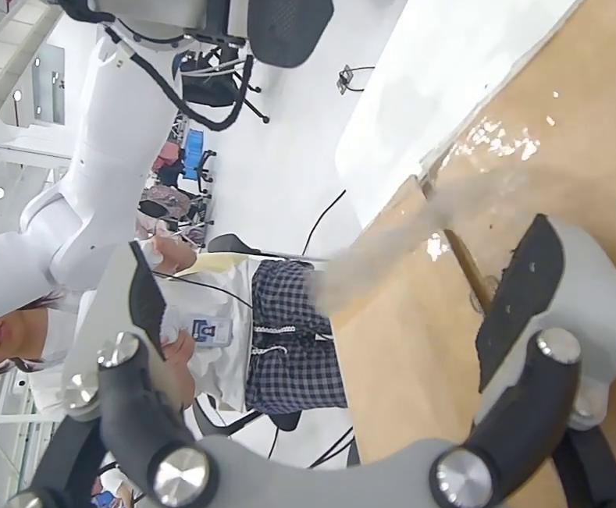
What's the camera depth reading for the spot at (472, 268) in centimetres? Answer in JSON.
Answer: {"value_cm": 13.6}
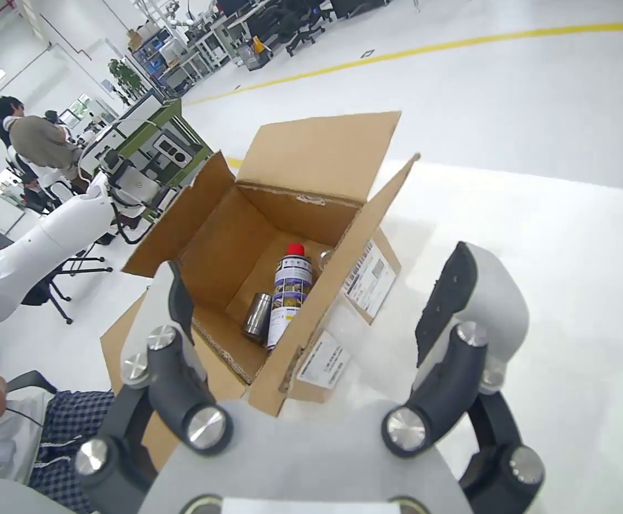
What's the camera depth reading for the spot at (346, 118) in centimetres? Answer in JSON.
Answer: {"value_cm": 34.9}
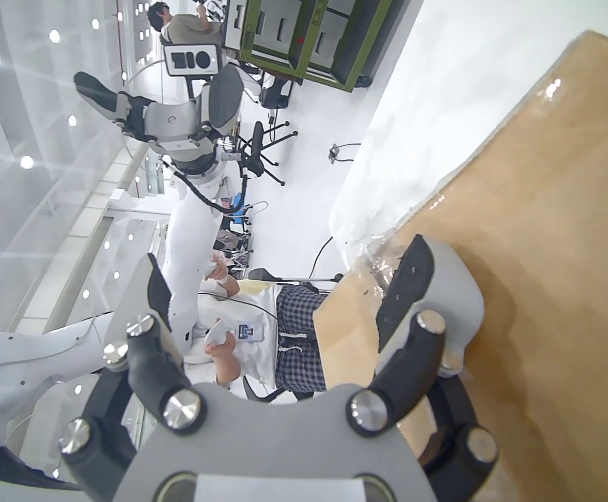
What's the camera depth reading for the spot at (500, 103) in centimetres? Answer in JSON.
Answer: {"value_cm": 22.6}
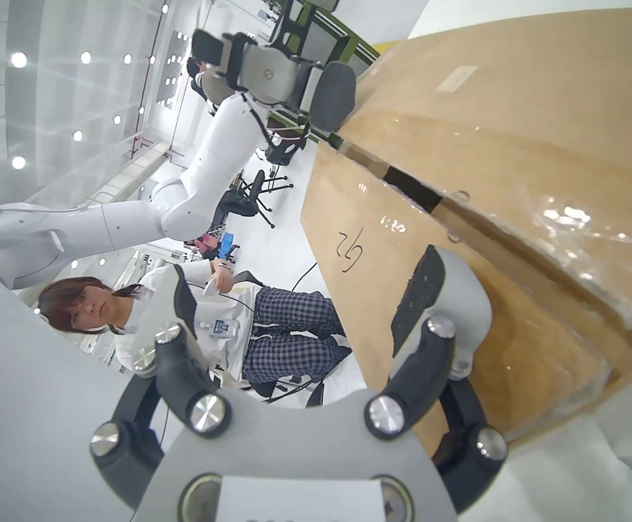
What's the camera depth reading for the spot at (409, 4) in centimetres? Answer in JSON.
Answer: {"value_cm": 177.1}
